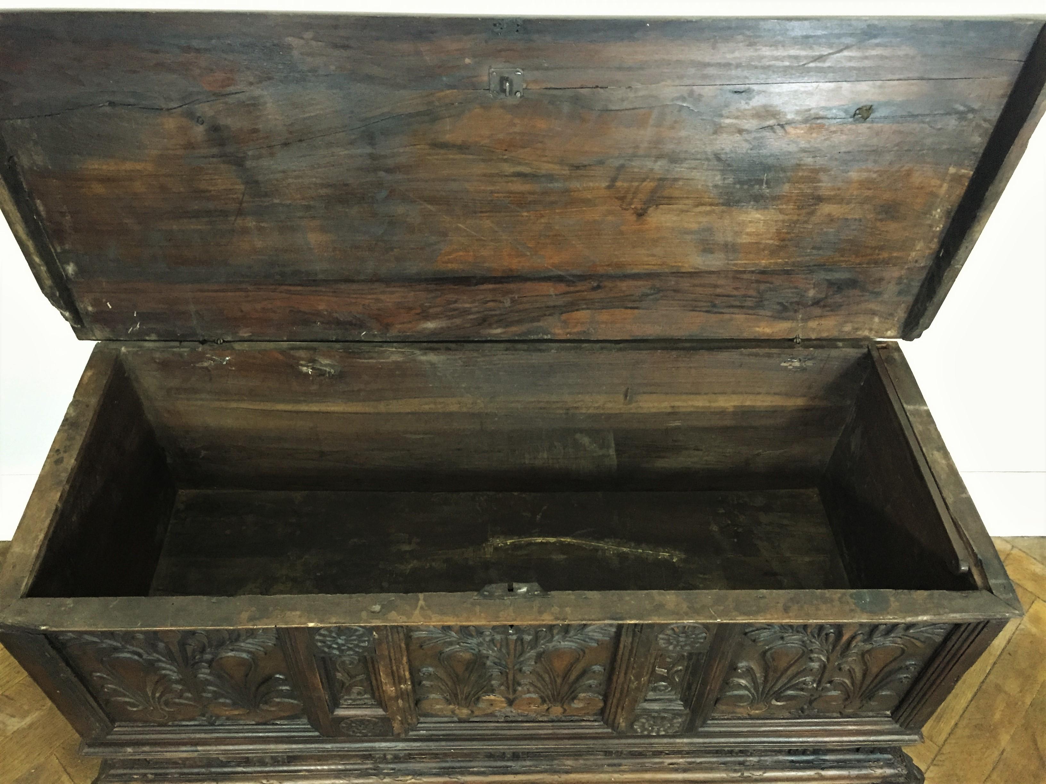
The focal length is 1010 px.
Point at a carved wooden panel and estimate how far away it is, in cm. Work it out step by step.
Position in the image: (185, 675)
Edge pixels: (70, 663), (294, 688)
Span in the image = sqrt((294 - 70)**2 + (688 - 663)**2) = 225 px
Actual span ~ 31.5 cm
Distance from the camera = focal length * actual span / span in the image = 1010 * 31.5 / 225 = 141.4 cm
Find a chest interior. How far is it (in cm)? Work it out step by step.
Position in the image: (500, 476)
Edge pixels: (61, 512), (925, 476)
Span in the image = sqrt((925 - 61)**2 + (512 - 476)**2) = 865 px
Actual span ~ 152.3 cm
Distance from the camera = focal length * actual span / span in the image = 1010 * 152.3 / 865 = 177.8 cm
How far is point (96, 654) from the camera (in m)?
1.372
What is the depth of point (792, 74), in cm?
137.6
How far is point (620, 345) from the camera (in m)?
1.692
